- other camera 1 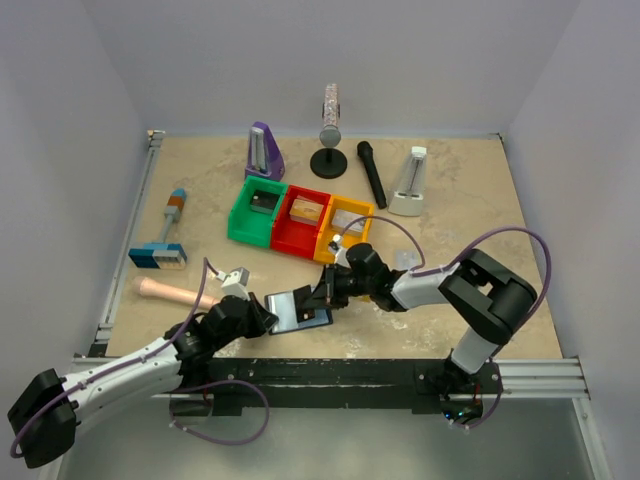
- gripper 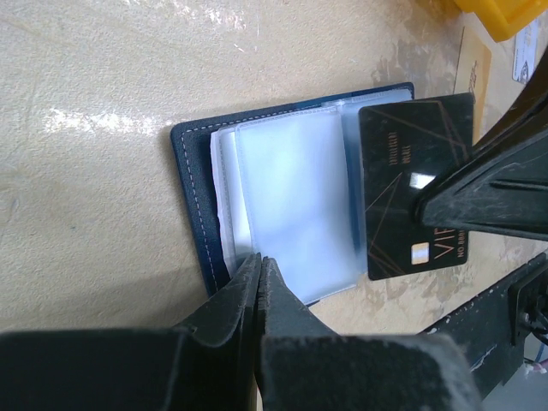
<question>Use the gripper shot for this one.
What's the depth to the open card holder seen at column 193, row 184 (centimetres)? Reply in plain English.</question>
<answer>Its depth is about 13.0 cm.</answer>
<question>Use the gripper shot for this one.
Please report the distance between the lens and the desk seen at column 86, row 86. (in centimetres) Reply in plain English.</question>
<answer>It's about 10.8 cm away.</answer>
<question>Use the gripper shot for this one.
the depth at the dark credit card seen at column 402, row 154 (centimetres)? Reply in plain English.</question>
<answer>Roughly 15.3 cm.</answer>
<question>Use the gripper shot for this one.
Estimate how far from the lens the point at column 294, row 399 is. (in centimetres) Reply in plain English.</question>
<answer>Looks like 2.9 cm.</answer>
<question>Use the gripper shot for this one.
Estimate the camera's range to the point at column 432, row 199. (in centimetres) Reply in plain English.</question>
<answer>Depth: 15.1 cm.</answer>
